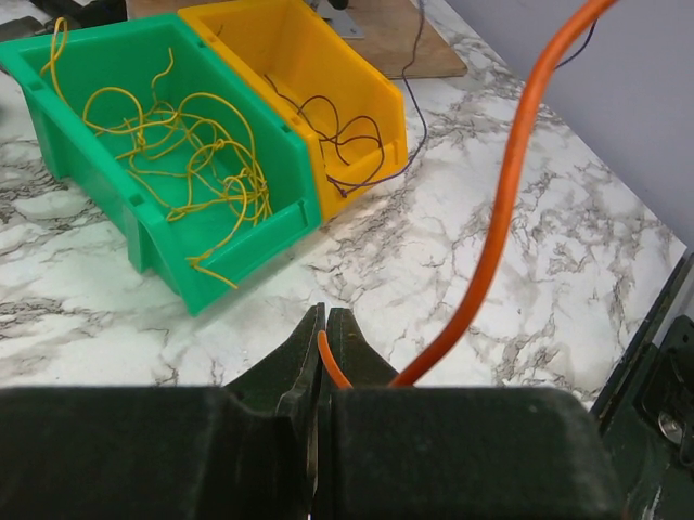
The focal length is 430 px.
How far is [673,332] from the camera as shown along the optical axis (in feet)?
1.645

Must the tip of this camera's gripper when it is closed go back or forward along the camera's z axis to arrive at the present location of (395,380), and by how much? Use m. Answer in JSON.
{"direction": "back", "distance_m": 0.065}

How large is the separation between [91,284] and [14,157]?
111mm

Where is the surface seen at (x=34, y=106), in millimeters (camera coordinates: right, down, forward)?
(-183, -92, 243)

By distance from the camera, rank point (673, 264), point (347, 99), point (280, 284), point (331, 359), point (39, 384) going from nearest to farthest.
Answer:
1. point (331, 359)
2. point (39, 384)
3. point (280, 284)
4. point (347, 99)
5. point (673, 264)

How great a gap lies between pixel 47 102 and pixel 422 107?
16.48 inches

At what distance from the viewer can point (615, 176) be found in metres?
0.676

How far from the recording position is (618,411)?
40.2 centimetres

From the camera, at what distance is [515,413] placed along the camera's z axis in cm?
3.3

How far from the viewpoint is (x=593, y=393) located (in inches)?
15.77

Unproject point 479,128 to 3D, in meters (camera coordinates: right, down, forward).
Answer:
(0.176, -0.185, 0.573)

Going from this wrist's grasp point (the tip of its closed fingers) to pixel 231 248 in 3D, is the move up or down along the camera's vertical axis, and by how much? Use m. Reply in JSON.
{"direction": "up", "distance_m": 0.029}

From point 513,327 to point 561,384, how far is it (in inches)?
2.59

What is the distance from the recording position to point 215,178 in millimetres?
337

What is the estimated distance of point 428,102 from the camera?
553mm

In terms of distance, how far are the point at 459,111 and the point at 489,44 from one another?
285 mm

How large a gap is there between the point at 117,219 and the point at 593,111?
0.722m

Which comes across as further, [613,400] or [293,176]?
[613,400]

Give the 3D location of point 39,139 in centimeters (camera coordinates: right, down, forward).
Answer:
(-19.5, -7.9, 26.4)

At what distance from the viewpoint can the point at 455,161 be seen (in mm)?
507

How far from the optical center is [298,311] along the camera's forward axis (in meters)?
0.318

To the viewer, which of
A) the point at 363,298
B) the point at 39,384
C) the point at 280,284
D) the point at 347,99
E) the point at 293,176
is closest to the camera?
the point at 39,384

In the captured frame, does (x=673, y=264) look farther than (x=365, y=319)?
Yes

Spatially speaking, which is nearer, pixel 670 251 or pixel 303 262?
pixel 303 262

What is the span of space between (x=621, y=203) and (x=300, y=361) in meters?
0.694

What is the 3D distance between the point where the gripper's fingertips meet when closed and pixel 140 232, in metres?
0.149

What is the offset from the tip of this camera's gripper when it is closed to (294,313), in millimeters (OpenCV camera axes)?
(-35, 17, 166)
